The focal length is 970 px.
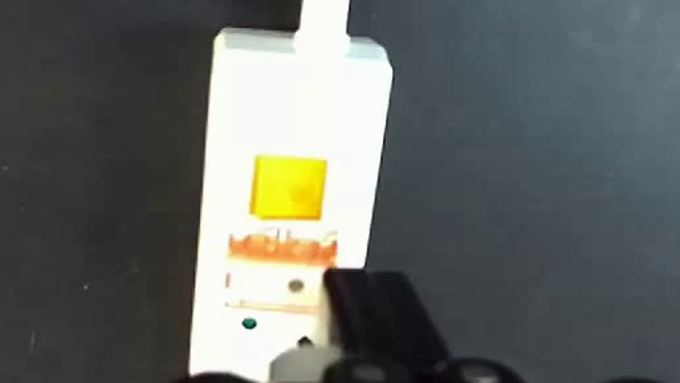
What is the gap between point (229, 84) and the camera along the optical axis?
0.932ft

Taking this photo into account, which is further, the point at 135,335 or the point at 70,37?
the point at 135,335

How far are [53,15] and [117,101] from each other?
0.110 ft

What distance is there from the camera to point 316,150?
292 millimetres

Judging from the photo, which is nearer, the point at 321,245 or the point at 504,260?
the point at 321,245

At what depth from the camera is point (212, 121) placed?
0.289 meters

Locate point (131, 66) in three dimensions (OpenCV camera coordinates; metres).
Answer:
(-0.066, -0.040, 0.305)

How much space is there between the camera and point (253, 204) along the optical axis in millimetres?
298

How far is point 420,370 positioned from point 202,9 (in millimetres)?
192

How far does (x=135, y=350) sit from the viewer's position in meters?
0.339

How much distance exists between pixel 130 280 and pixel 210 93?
72 mm

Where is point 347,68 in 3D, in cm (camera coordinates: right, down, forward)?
(0.2, -3.5, 28.4)

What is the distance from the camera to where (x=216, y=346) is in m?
0.313

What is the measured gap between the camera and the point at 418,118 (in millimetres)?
321

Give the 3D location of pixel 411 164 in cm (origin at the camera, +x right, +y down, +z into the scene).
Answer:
(2.2, -0.9, 32.6)

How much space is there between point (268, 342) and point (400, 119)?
84 millimetres

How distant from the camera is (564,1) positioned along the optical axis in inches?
12.30

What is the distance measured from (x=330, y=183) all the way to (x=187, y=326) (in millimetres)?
82

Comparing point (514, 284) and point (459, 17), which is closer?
point (459, 17)

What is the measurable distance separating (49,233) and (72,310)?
0.030 m

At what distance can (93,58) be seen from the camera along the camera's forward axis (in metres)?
0.303
